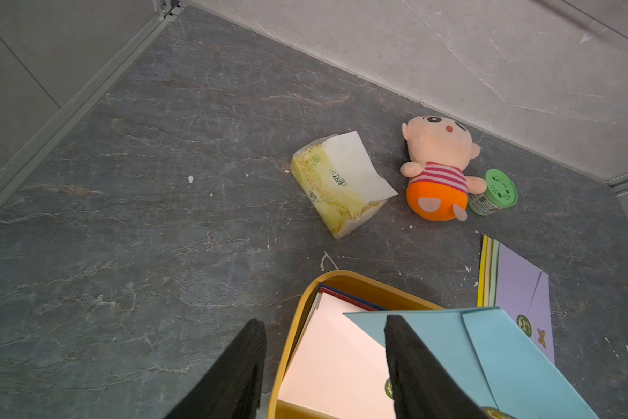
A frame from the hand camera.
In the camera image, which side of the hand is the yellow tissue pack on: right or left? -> Right
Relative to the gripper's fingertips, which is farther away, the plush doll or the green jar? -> The green jar
